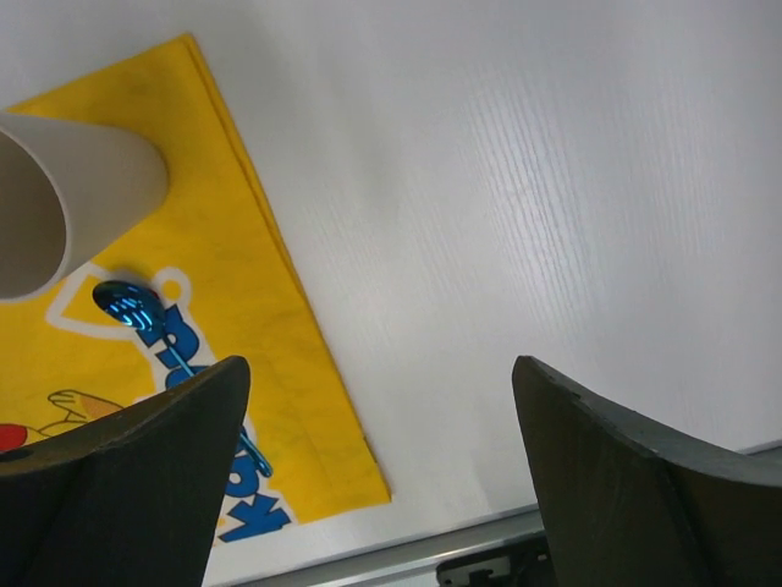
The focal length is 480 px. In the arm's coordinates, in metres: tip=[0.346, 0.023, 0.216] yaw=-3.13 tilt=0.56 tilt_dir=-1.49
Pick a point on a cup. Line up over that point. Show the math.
Cup: pixel (67, 202)
Where the gripper would land: (394, 238)
Gap right in the picture: about -0.141 m
Gap up in the picture: about 0.039 m
Picture right, in the arm's axes = (cos(yaw), sin(yaw)) = (cos(-3.13), sin(-3.13)) = (-1.000, -0.012)
Picture up, in the arm's axes = (-sin(yaw), cos(yaw)) = (0.012, -1.000)
Move = gap right * picture right + gap up * picture up = -0.141 * (-1.000, -0.012) + 0.039 * (0.012, -1.000) = (0.141, -0.037) m
New position = tip + move = (0.346, 0.023) + (0.141, -0.037) = (0.487, -0.014) m
Length of the move = sqrt(0.141^2 + (-0.037)^2) = 0.146 m
Lined up already (within 0.02 m)? 0.146 >= 0.02, so no
